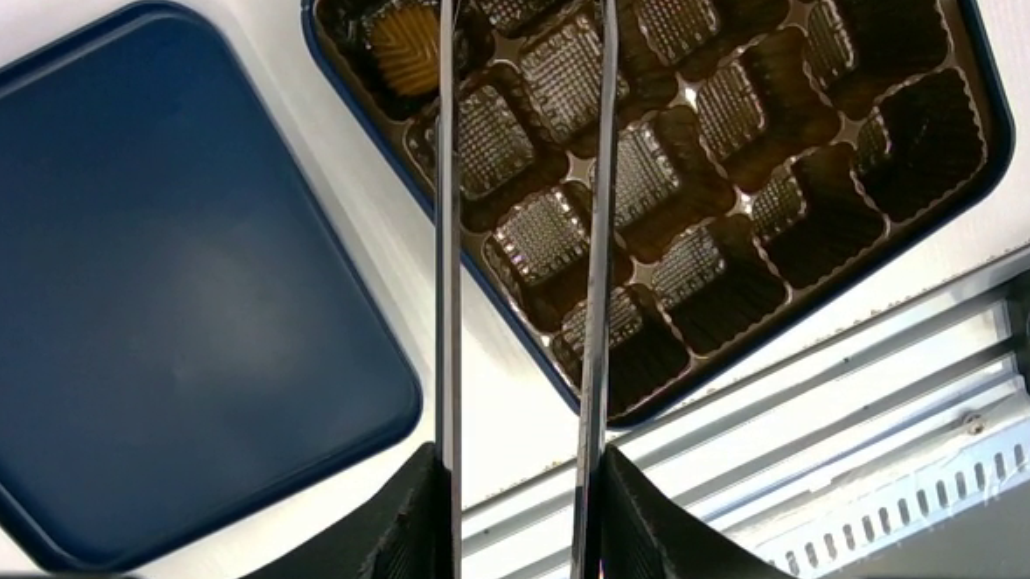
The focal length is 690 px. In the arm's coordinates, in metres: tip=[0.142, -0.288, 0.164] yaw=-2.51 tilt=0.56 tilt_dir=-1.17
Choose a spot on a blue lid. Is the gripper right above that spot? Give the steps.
Blue lid: at (187, 359)
Where the gripper would land: (469, 312)
Error right in the picture ≈ -0.117 m
Error up in the picture ≈ -0.016 m
Picture right, in the arm's axes = (cos(yaw), sin(yaw)) = (cos(-2.51), sin(-2.51)) = (-0.807, -0.590)
Picture up, in the arm's axes = (-sin(yaw), cos(yaw)) = (0.590, -0.807)
Move = error right × picture right + error up × picture up = -0.117 × (-0.807, -0.590) + (-0.016) × (0.590, -0.807) = (0.085, 0.082) m
Target = tip + move = (0.142, -0.288) + (0.085, 0.082) = (0.227, -0.206) m
Length of the move = √(0.085² + 0.082²) = 0.118 m
Lined up (within 0.02 m)? 0.118 ≥ 0.02, so no
